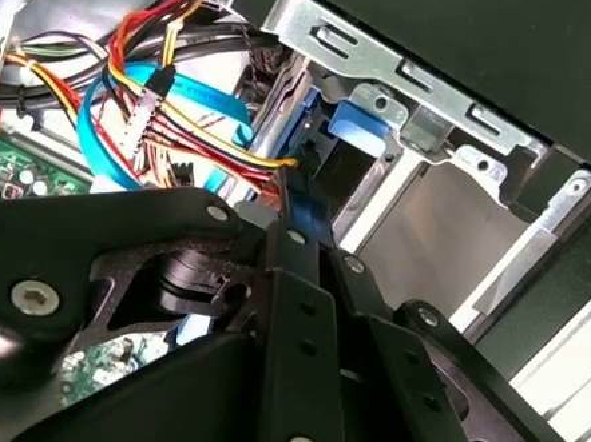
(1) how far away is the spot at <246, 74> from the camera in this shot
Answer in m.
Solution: Roughly 0.271 m from the viewpoint.
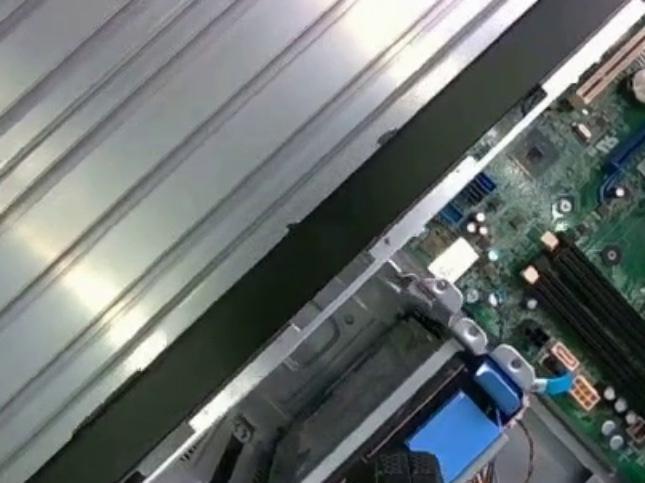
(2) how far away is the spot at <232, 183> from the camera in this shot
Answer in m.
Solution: Roughly 0.368 m from the viewpoint.
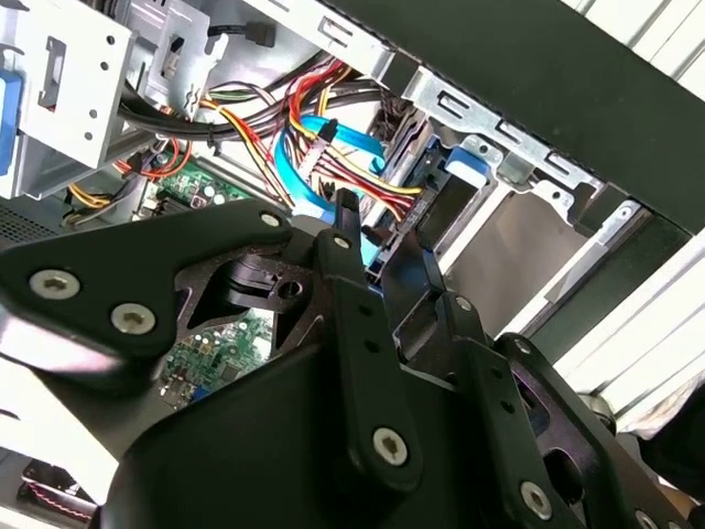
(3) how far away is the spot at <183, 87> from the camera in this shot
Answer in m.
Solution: Roughly 0.264 m from the viewpoint.
